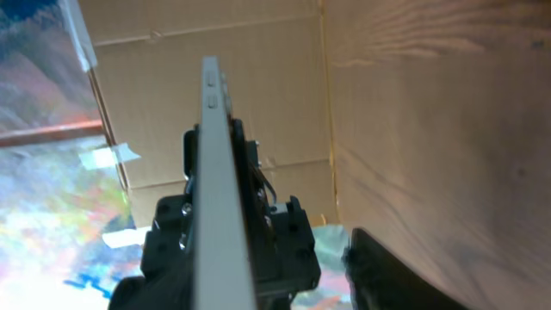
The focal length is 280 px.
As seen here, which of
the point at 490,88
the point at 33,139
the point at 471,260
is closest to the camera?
the point at 490,88

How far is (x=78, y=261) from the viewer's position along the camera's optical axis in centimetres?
83.2

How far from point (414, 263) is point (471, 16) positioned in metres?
0.33

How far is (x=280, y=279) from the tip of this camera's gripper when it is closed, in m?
0.05

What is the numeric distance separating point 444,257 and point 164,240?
32.7 centimetres

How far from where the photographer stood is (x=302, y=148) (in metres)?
0.79

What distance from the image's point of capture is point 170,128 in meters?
0.75

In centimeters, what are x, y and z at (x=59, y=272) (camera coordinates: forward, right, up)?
(83.7, -64.5, -36.0)

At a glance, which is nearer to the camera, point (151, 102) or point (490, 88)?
point (490, 88)

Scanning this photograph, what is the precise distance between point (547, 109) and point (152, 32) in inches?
28.91

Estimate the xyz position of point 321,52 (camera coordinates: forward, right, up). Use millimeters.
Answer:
(711, 124, 256)

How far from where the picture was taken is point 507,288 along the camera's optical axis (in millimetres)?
247

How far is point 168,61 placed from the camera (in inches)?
27.47

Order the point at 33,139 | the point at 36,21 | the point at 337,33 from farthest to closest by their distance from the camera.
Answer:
the point at 33,139, the point at 36,21, the point at 337,33

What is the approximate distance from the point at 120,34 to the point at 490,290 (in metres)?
0.83

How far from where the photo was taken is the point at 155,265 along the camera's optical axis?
0.16 meters

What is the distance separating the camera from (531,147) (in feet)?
0.67

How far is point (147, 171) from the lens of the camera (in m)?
0.78

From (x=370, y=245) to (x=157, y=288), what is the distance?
6.1 centimetres

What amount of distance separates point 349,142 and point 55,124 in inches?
29.62

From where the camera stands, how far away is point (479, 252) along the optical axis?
10.76 inches

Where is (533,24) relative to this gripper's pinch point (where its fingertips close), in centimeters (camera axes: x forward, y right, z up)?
(9.7, 18.0, 12.4)

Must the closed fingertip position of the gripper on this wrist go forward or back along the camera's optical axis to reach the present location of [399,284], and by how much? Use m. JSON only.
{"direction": "back", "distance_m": 0.029}

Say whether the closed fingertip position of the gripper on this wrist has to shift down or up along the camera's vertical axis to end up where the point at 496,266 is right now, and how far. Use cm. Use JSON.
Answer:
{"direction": "down", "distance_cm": 7.0}

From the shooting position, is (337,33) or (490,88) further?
(337,33)

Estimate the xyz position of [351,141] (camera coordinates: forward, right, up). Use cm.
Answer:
(62.3, 17.5, 2.7)

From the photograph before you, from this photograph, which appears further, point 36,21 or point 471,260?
point 36,21
